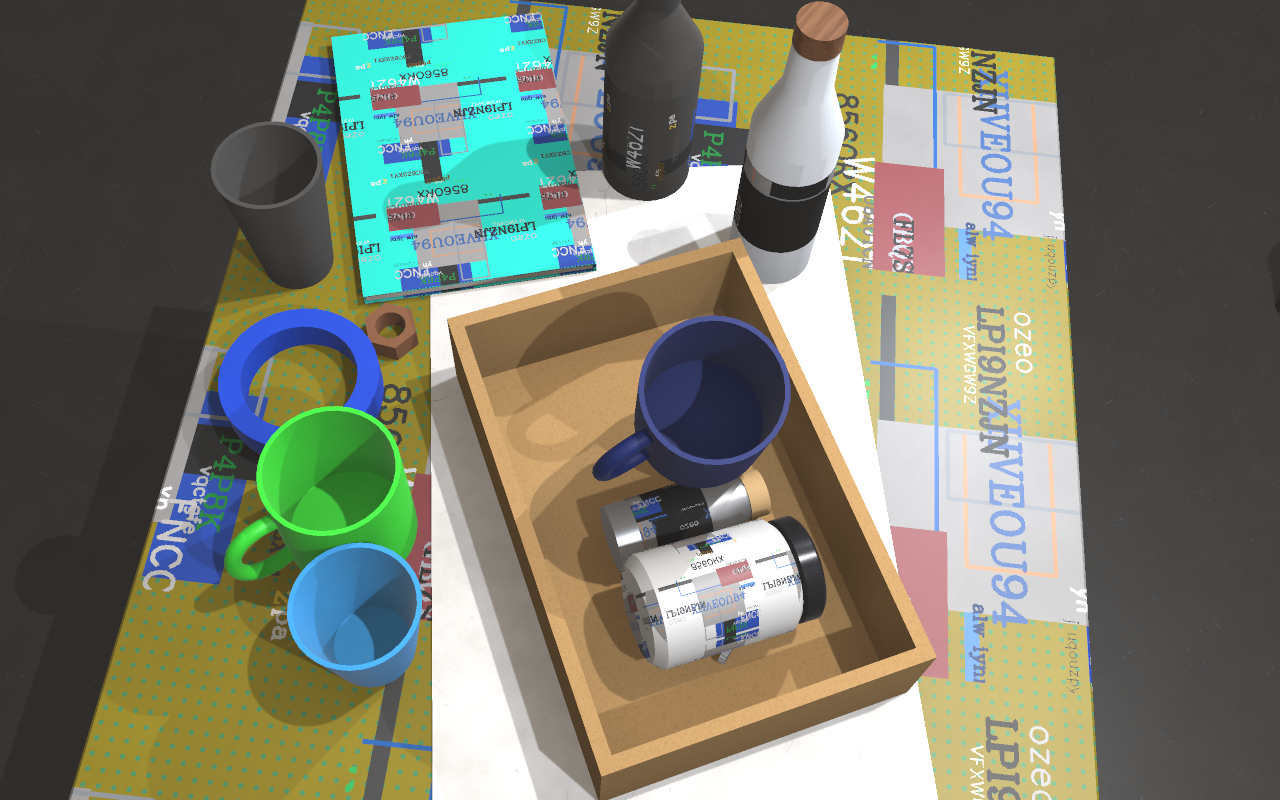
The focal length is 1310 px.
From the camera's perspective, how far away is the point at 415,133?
38.30 inches

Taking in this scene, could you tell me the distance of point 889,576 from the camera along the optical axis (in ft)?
2.487

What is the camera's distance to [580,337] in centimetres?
88.7

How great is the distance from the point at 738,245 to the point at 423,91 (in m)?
0.295

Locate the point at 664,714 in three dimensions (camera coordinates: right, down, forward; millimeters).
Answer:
(15, 189, 788)

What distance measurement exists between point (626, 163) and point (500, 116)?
11.7cm

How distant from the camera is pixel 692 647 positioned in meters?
0.746

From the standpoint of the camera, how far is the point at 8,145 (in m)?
1.745

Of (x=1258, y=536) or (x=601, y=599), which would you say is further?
(x=1258, y=536)

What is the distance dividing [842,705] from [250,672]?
1.168 ft

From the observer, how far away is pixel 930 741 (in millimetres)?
791

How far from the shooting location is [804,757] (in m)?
0.782

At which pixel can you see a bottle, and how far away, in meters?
(793, 150), 0.808 meters

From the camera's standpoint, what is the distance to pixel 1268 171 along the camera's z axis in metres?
1.818

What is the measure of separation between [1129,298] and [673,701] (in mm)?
1153

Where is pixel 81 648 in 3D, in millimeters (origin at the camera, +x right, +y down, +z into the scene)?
(-614, 273, 1437)

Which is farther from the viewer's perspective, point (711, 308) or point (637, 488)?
point (711, 308)

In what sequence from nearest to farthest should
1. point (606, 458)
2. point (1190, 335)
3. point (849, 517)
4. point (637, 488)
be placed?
point (606, 458), point (849, 517), point (637, 488), point (1190, 335)
